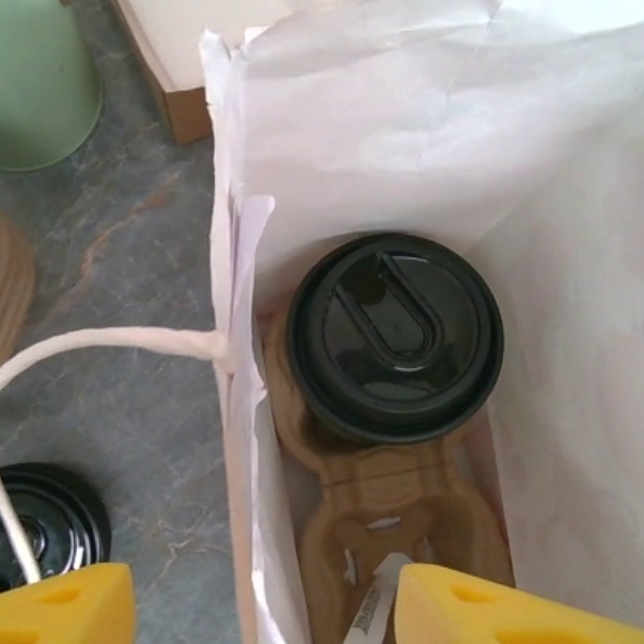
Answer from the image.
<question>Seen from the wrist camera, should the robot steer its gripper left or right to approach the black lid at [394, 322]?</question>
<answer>right</answer>
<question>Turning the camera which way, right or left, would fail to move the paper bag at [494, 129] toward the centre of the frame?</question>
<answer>left</answer>
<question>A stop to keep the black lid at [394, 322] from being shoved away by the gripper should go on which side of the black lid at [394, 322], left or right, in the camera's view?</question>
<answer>right</answer>
